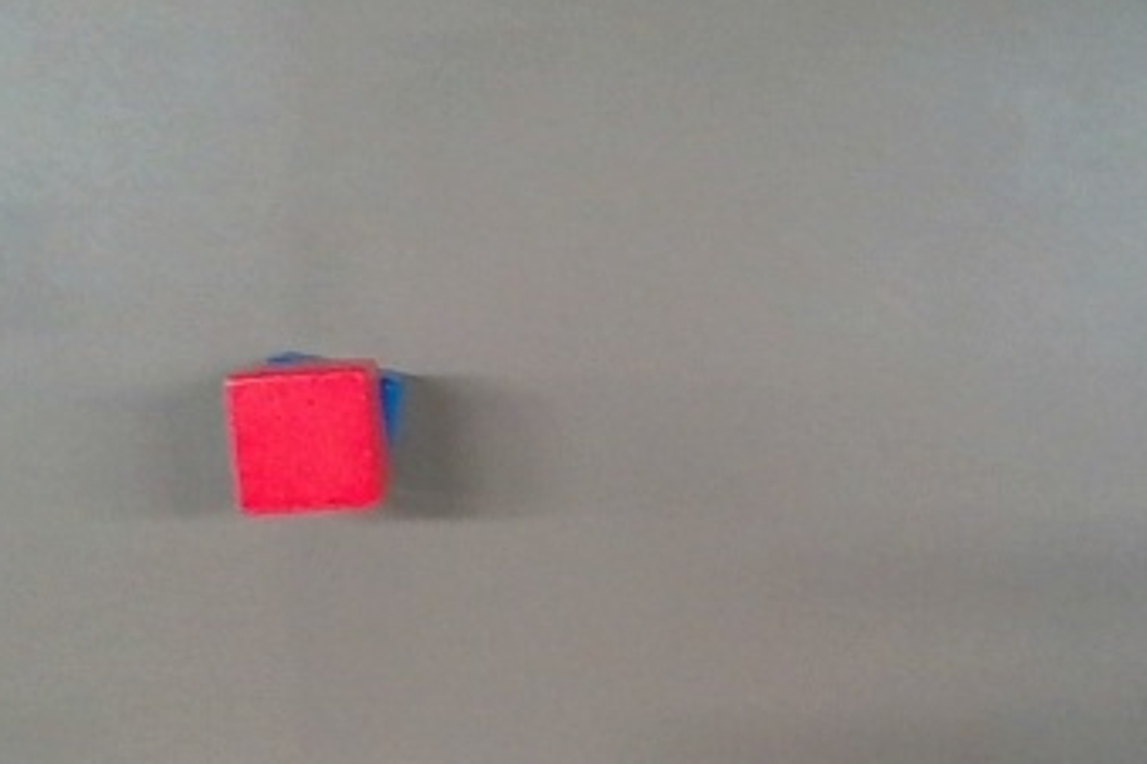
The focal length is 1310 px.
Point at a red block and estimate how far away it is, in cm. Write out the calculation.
Pixel: (306, 434)
Edge pixels: (231, 444), (383, 430)
Apparent span = sqrt((383 - 231)^2 + (444 - 430)^2) = 153 px
Physical span ≈ 5.4 cm
Depth = focal length * physical span / apparent span = 1310 * 5.4 / 153 = 46.2 cm
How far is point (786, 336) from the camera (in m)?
0.546
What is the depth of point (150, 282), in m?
0.540
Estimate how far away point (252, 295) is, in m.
0.541
